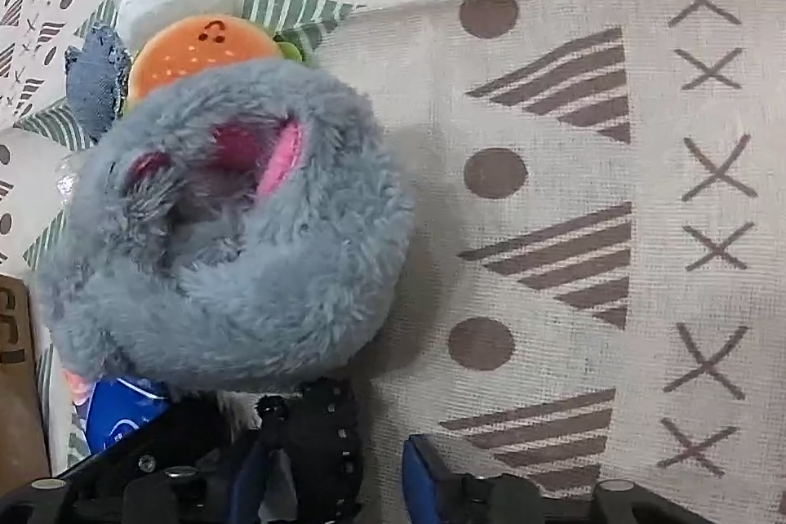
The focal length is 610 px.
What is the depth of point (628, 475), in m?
0.118
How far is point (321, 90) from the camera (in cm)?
12.7
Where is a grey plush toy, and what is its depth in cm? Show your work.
Pixel: (228, 227)
Edges: (222, 392), (229, 66)
Span in pixels = √((229 − 222)² + (392 − 66)²) = 326 px
Actual span ≈ 7.3 cm
Depth = focal length × actual span ÷ span in pixels = 610 × 7.3 ÷ 326 = 13.7 cm
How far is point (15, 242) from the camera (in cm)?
33.2
